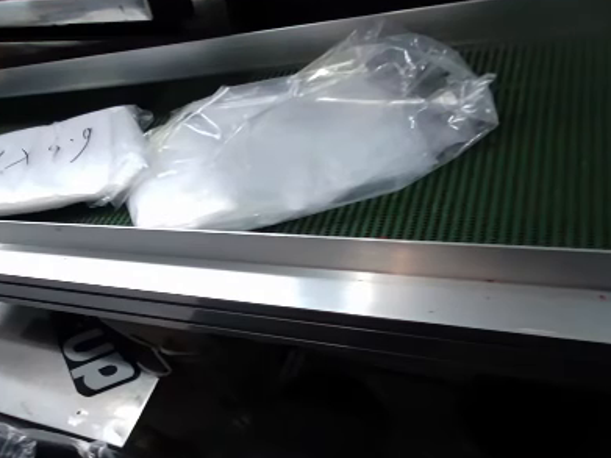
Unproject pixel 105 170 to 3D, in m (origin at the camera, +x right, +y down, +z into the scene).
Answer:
(-0.166, -0.064, 0.406)

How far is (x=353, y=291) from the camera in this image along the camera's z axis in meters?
0.294

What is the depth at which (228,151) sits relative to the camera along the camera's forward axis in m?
0.399

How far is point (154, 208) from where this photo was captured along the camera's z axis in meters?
0.364

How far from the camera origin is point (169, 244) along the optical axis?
33.7cm

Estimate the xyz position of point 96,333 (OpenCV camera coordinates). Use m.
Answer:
(-0.260, 0.171, 0.570)

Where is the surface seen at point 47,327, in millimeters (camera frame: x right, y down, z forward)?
(-339, 169, 594)

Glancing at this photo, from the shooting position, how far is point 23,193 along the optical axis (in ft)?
1.289

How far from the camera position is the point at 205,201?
0.361m

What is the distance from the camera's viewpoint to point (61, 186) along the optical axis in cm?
39.8

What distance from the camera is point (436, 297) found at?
0.278 meters

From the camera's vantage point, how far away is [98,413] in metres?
0.500
